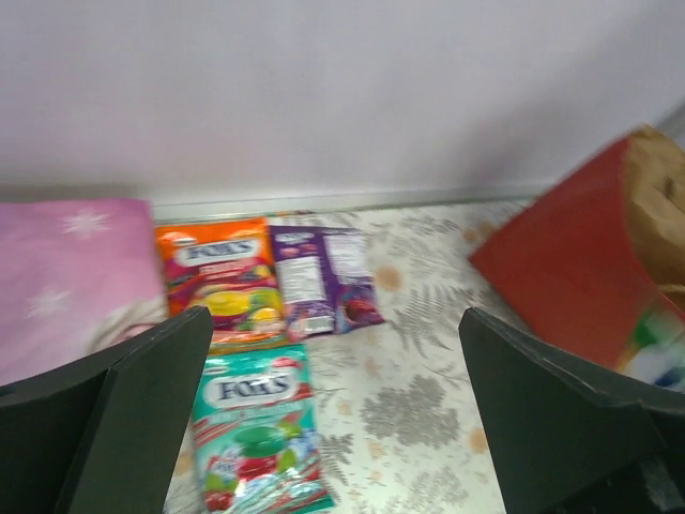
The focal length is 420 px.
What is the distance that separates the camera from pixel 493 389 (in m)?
0.12

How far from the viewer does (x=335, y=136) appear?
0.51 meters

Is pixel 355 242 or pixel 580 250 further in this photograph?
pixel 355 242

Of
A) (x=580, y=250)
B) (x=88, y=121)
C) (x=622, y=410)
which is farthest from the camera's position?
(x=580, y=250)

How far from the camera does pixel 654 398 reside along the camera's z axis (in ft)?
0.23

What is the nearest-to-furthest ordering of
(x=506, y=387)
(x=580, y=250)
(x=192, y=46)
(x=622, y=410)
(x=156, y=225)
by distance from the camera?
1. (x=622, y=410)
2. (x=506, y=387)
3. (x=192, y=46)
4. (x=580, y=250)
5. (x=156, y=225)

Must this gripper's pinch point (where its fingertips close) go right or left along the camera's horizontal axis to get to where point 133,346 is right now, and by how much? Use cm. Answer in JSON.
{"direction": "left", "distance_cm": 4.9}

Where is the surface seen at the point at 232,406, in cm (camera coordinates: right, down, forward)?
(-11.8, 15.1, 43.6)

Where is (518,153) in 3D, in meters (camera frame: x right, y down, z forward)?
(0.288, -0.182, 0.687)

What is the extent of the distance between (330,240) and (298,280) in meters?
0.08

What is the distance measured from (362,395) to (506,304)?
0.919ft

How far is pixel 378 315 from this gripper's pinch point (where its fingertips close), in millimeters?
405

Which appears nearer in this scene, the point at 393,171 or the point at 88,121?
the point at 88,121

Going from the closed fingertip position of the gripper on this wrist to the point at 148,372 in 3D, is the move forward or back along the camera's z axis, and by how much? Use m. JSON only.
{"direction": "back", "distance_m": 0.048}

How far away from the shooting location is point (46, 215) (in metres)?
0.41

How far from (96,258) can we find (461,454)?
46.7 centimetres

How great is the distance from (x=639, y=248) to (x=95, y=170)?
713 millimetres

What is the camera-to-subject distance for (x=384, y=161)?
59.3 cm

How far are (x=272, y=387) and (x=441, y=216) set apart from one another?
38.4 centimetres

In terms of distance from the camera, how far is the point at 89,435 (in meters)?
0.08

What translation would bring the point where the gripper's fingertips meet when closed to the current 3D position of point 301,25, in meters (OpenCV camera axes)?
(-0.035, -0.229, 0.215)

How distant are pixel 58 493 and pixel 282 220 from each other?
0.52m

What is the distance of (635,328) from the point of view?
1.478 feet

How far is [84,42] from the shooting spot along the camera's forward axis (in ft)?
1.06

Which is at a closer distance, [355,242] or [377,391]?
[377,391]

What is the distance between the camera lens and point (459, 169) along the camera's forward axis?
0.68 m

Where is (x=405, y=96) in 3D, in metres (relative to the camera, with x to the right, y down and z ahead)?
(0.070, -0.194, 0.484)
